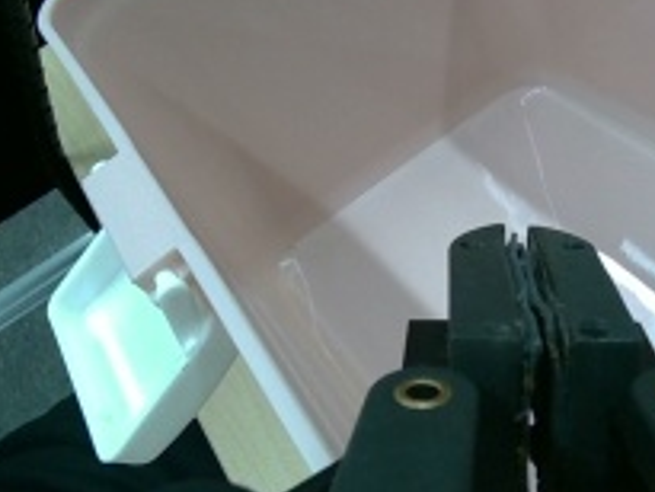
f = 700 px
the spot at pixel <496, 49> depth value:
27.6 cm.
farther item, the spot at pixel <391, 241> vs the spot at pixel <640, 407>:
The spot at pixel <391, 241>.
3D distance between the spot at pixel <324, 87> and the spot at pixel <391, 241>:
6.2 cm.
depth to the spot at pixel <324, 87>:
25.1 cm.
